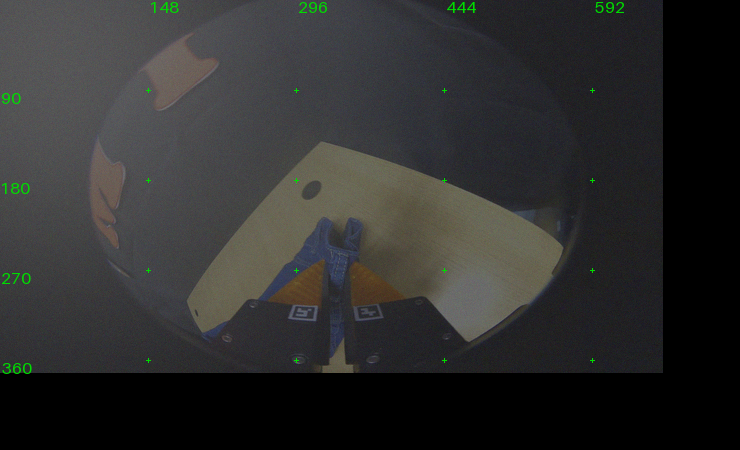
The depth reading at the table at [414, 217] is 21.7cm.
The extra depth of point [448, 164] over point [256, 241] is 13.8cm.
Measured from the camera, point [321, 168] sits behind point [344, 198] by 10.3cm.
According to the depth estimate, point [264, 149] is 41.4cm from the camera.
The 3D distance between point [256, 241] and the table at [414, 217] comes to 35.3cm.
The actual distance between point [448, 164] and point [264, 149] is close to 61.9cm.
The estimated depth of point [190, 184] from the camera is 31.3cm.
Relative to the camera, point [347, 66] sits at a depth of 33.8cm.
